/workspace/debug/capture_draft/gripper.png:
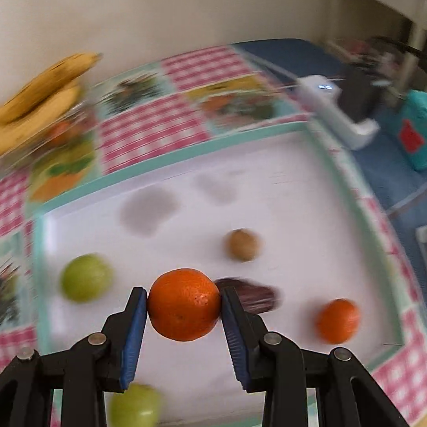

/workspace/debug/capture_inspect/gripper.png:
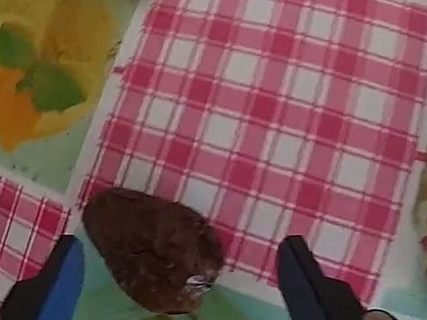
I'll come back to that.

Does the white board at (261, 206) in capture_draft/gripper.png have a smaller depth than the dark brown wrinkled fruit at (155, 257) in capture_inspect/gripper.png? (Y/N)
N

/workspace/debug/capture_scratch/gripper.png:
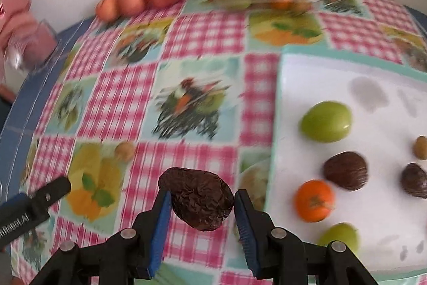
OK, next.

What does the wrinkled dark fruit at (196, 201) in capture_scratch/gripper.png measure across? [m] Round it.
about 0.04 m

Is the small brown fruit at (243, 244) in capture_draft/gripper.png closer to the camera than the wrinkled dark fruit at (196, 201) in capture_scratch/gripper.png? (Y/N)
N

